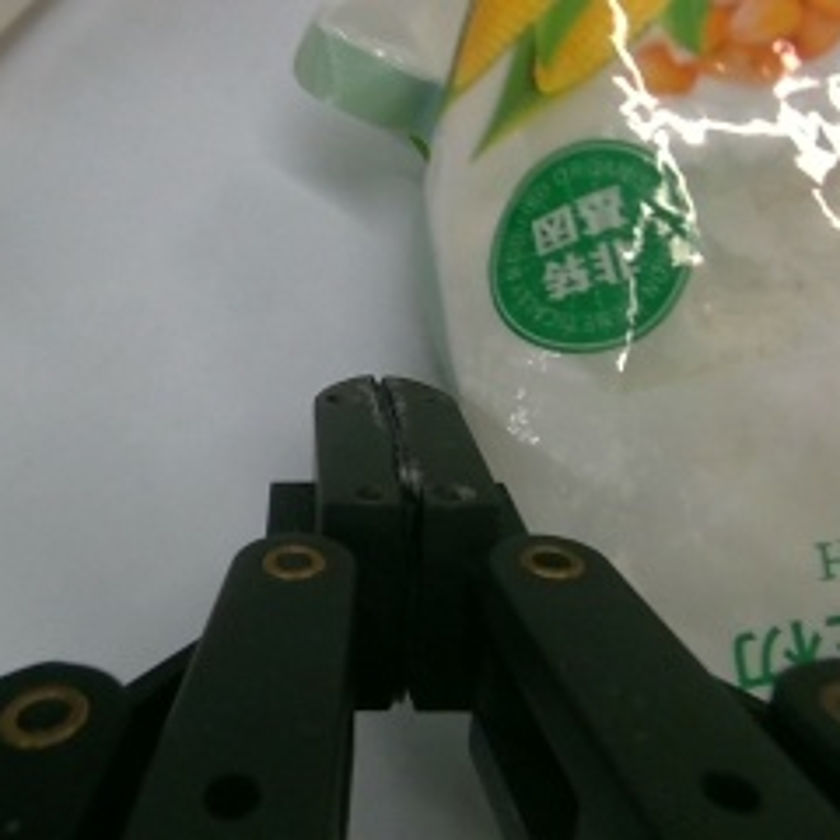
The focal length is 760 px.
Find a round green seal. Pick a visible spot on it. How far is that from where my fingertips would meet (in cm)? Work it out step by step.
Where the fingertips would meet: pixel (394, 463), depth ≈ 11.2 cm
Round green seal: pixel (596, 236), depth ≈ 11.5 cm
Forward = object depth − fingertip depth = 11.5 − 11.2 = 0.3 cm
Right of the fingertips ≈ 3.1 cm
Down from the fingertips ≈ -3.4 cm
Distance = √(forward² + right² + down²) = √(0.3² + 3.1² + (-3.4)²) = 4.6 cm
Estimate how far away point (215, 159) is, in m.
0.15
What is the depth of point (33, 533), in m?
0.13
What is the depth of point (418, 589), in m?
0.08
